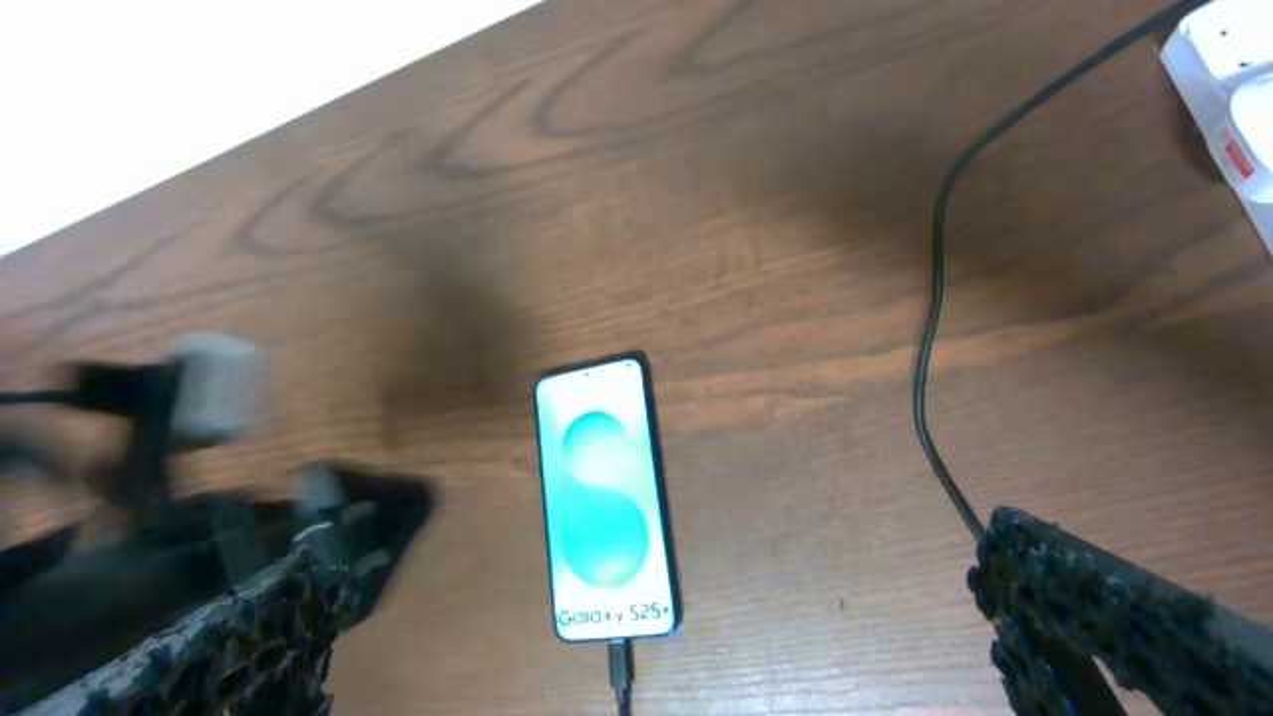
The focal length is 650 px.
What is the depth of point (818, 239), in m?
0.38
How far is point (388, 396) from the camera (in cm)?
45.8
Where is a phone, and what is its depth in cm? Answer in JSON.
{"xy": [607, 536], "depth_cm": 37.1}
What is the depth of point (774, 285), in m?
0.38
